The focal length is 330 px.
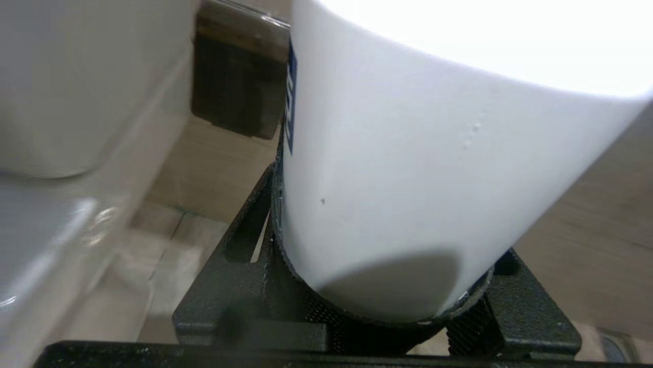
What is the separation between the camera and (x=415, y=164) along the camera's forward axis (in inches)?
1.76

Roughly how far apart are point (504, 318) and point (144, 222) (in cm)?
67.7

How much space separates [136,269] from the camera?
0.565 metres

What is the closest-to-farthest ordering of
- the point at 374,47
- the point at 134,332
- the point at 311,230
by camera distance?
the point at 374,47 → the point at 311,230 → the point at 134,332

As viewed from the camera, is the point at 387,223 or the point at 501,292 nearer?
the point at 387,223

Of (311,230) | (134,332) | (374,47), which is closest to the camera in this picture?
(374,47)

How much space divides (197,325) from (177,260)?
585mm

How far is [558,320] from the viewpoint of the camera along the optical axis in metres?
0.071

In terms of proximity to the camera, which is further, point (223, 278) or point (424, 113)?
point (223, 278)

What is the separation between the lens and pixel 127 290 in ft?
1.744

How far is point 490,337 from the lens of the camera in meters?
0.072

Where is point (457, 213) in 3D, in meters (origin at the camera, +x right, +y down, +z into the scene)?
(0.020, 0.005, 0.050)

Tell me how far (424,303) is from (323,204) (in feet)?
0.109

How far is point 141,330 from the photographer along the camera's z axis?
1.627ft

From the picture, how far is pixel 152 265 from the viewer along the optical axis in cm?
57.9

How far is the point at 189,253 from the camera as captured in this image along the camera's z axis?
1.976 feet

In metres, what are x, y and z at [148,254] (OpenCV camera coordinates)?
(-0.318, 0.131, 0.590)

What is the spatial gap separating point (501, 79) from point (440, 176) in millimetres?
14

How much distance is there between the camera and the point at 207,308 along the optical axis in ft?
0.228

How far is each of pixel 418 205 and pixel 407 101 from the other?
0.057ft

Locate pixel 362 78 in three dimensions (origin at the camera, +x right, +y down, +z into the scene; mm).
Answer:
(5, -13, 41)

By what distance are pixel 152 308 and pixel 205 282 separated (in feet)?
1.805

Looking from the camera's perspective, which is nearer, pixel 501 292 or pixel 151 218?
pixel 501 292
